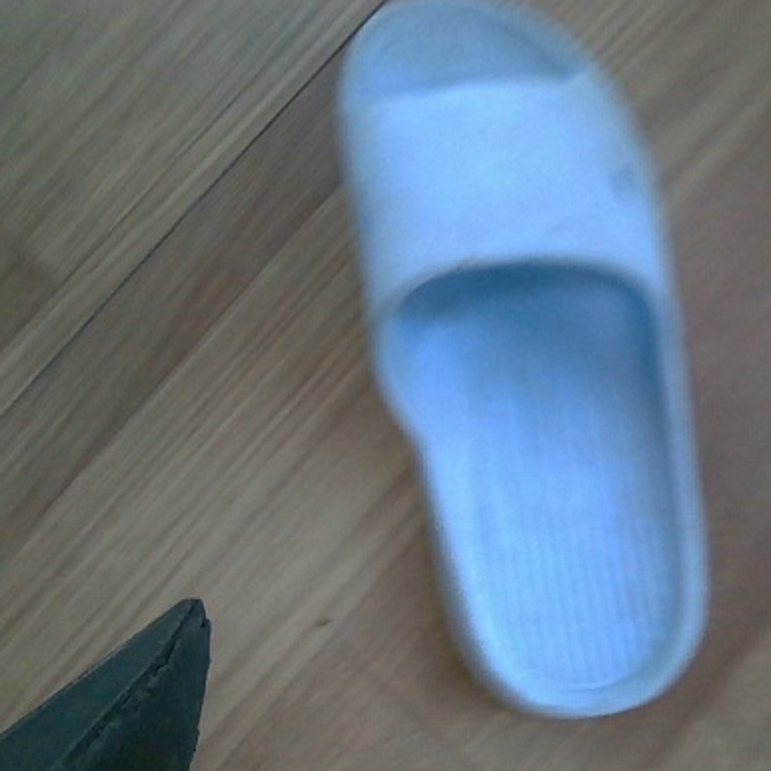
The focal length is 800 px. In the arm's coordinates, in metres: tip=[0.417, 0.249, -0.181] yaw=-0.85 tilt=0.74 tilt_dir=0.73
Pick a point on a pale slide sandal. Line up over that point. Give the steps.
Pale slide sandal: pixel (522, 300)
Where the gripper would land: (504, 628)
Gap right in the picture ≈ 0.005 m
Gap up in the picture ≈ 0.102 m
Picture right, in the arm's axes = (cos(yaw), sin(yaw)) = (cos(-0.85), sin(-0.85)) = (0.660, -0.751)
Picture up, in the arm's axes = (-sin(yaw), cos(yaw)) = (0.751, 0.660)
Move = gap right · picture right + gap up · picture up = 0.005 · (0.660, -0.751) + 0.102 · (0.751, 0.660) = (0.080, 0.064) m
Goal = tip + move = (0.417, 0.249) + (0.080, 0.064) = (0.497, 0.313) m
Length of the move = √(0.080² + 0.064²) = 0.102 m
Lined up already (within 0.02 m)? 0.102 ≥ 0.02, so no
